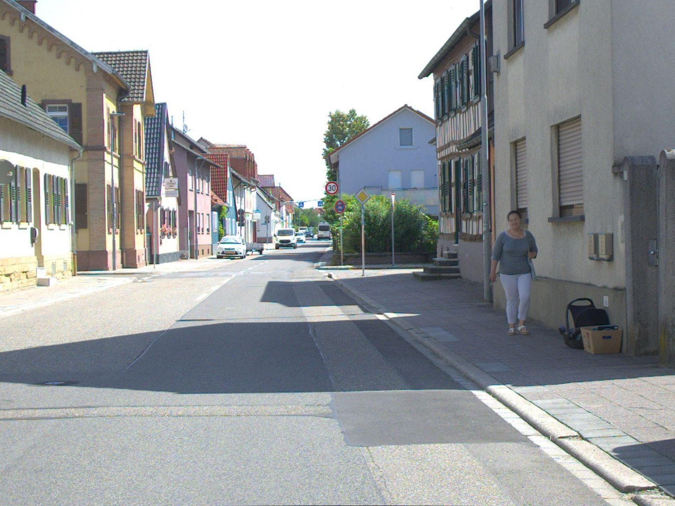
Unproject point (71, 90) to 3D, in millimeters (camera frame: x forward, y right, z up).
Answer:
(59231, -10898, 6599)

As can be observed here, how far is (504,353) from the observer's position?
1668 cm

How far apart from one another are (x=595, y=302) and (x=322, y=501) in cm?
1005

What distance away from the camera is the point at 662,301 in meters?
15.1

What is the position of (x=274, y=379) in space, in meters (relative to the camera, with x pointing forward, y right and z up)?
(14.59, -0.64, -1.26)

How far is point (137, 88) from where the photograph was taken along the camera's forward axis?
6562 cm

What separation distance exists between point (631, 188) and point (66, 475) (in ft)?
28.3

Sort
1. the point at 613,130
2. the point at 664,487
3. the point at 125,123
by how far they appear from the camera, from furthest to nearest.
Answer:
the point at 125,123, the point at 613,130, the point at 664,487

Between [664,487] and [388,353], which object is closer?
[664,487]

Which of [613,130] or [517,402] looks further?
[613,130]

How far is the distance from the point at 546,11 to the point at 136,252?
46.6 metres

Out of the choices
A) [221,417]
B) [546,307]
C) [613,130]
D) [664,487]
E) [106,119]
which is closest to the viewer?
[664,487]

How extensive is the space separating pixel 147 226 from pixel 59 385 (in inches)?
2040

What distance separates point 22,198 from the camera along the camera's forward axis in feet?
124

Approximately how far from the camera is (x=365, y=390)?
13499mm

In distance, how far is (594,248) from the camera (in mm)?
17811

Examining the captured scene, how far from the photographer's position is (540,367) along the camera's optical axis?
15.0 metres

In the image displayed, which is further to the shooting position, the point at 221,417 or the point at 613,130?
the point at 613,130

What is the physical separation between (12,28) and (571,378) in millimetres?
48837

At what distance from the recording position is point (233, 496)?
27.3 ft

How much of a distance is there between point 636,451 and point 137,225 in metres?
57.3

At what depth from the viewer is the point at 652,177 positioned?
595 inches

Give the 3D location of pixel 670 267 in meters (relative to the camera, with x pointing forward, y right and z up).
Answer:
(15.14, 3.49, -0.15)
